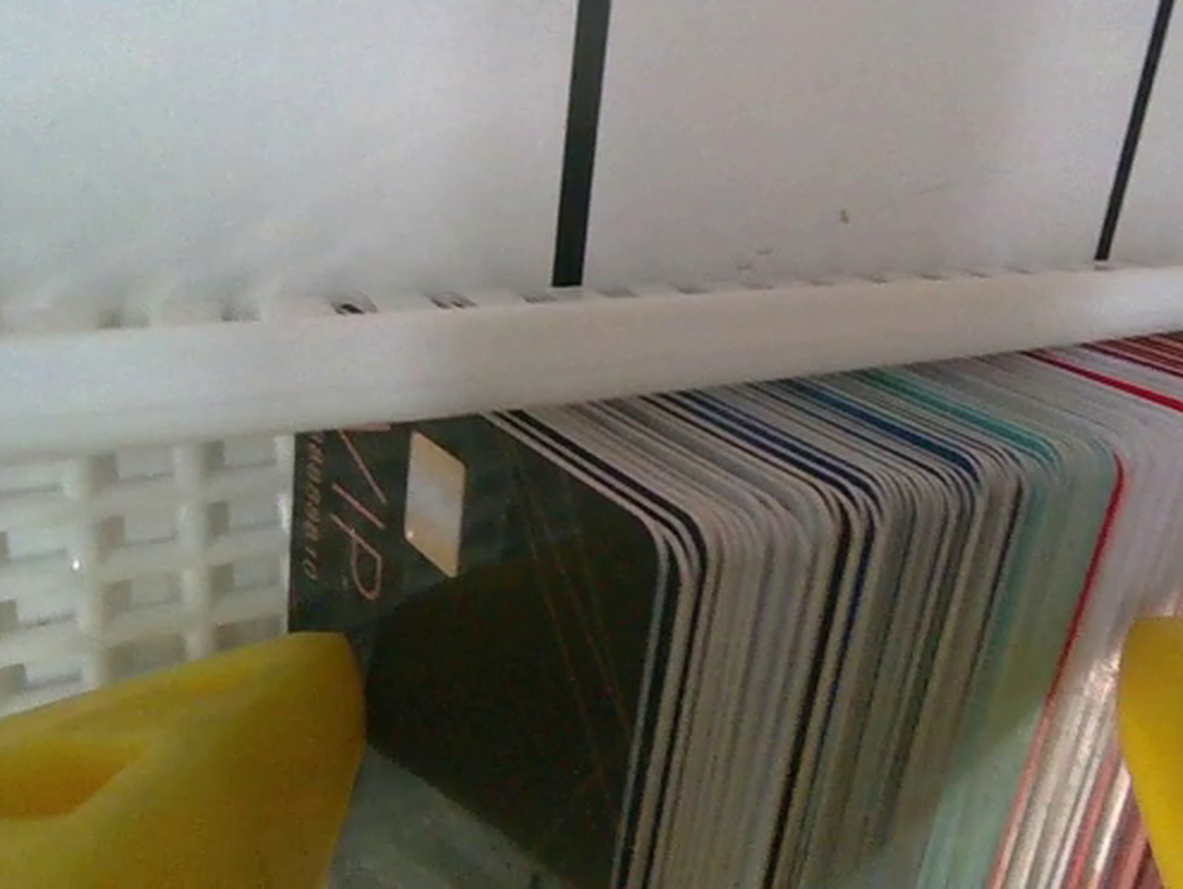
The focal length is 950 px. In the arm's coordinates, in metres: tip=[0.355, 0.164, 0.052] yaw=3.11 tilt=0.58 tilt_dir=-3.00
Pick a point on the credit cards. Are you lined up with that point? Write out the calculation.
Credit cards: at (951, 554)
Where the gripper would land: (731, 673)
Error right in the image ≈ 0.009 m
Error up in the image ≈ 0.020 m
Image right, in the arm's axes = (cos(yaw), sin(yaw)) = (cos(3.11), sin(3.11)) = (-1.000, 0.032)
Image up, in the arm's axes = (-sin(yaw), cos(yaw)) = (-0.032, -1.000)
Move = error right × image right + error up × image up = 0.009 × (-1.000, 0.032) + 0.020 × (-0.032, -1.000) = (-0.010, -0.020) m
Target = tip + move = (0.355, 0.164) + (-0.010, -0.020) = (0.345, 0.144) m
Distance to move = √((-0.010)² + (-0.020)²) = 0.022 m
Lined up (within 0.02 m)? 0.022 ≥ 0.02, so no
